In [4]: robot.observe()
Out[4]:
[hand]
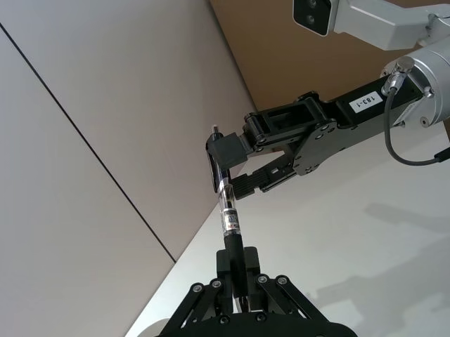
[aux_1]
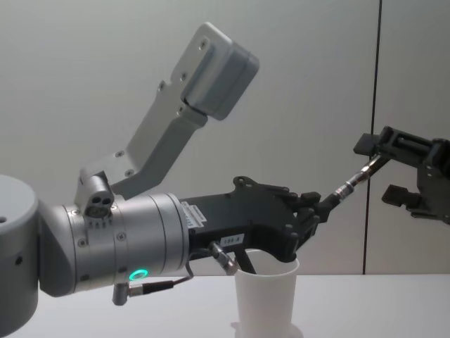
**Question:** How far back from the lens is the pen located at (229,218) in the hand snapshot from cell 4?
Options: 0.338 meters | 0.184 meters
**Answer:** 0.184 meters

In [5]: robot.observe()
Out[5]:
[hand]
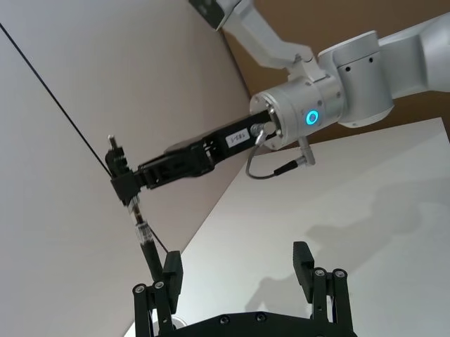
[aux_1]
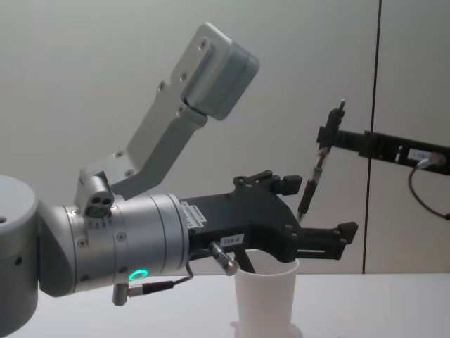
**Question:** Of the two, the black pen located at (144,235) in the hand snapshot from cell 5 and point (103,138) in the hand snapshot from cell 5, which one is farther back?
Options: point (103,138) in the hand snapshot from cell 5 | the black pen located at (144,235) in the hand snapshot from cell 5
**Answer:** point (103,138) in the hand snapshot from cell 5

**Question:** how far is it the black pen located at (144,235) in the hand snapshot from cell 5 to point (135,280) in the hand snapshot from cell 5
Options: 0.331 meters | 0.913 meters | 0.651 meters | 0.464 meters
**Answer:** 0.331 meters

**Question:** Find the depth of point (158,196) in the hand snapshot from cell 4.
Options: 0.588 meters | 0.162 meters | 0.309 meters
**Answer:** 0.588 meters

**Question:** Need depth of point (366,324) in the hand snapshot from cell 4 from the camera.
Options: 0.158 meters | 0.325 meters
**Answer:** 0.325 meters

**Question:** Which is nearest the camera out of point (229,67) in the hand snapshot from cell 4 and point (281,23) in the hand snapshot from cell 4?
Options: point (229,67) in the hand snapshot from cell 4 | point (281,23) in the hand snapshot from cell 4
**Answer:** point (281,23) in the hand snapshot from cell 4

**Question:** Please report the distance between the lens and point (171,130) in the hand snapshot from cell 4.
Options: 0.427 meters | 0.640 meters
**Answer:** 0.640 meters

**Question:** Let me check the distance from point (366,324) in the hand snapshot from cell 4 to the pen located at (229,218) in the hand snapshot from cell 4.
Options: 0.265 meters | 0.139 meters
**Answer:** 0.265 meters

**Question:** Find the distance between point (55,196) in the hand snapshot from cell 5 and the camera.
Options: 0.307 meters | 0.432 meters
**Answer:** 0.432 meters

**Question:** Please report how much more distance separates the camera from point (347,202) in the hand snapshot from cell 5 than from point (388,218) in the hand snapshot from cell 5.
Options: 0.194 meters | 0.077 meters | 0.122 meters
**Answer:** 0.077 meters

